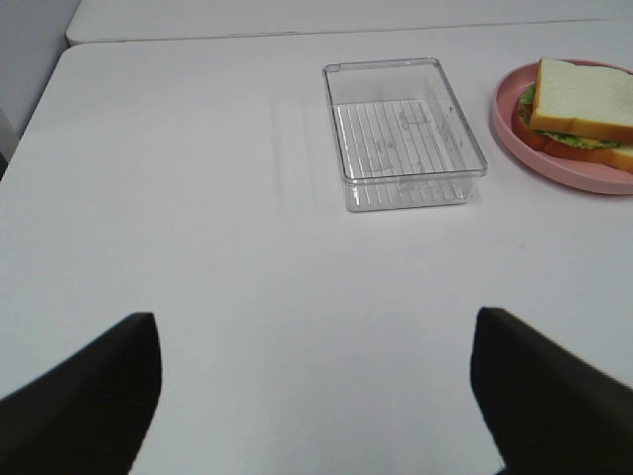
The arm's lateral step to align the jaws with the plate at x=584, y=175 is 26.4 centimetres to the right.
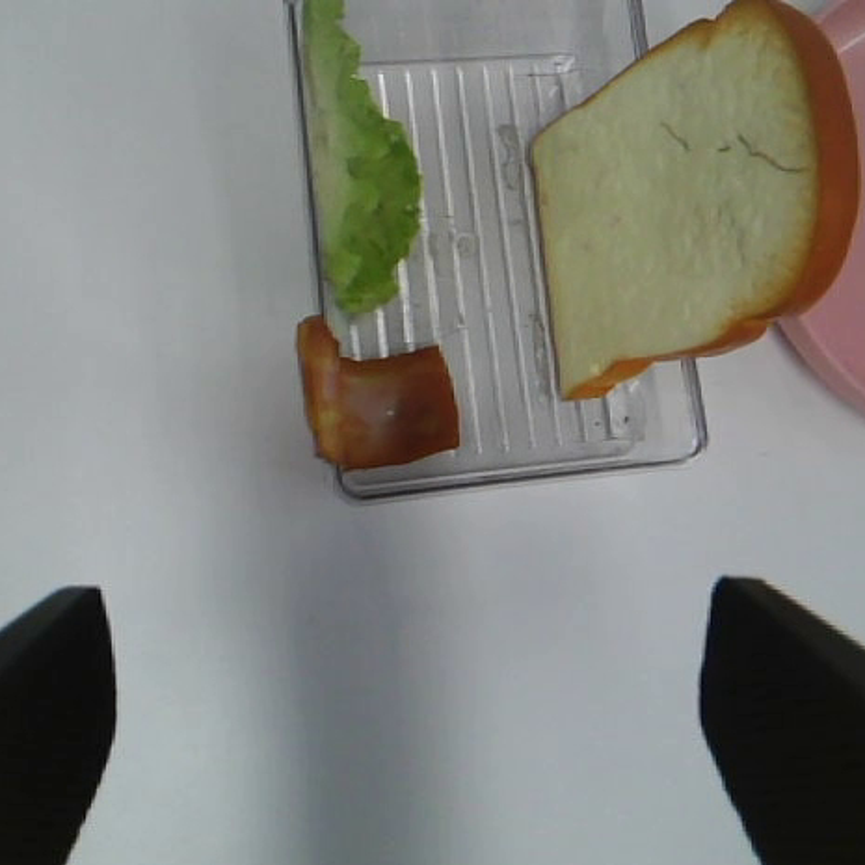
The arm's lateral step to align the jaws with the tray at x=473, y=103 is 3.3 centimetres to the right.
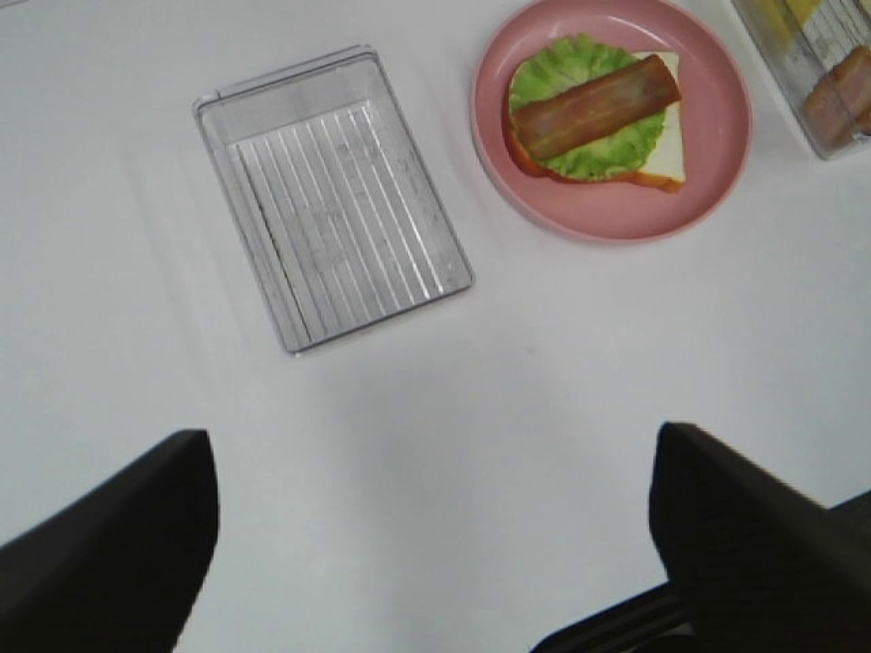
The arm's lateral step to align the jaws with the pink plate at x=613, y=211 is 14.1 centimetres to the right.
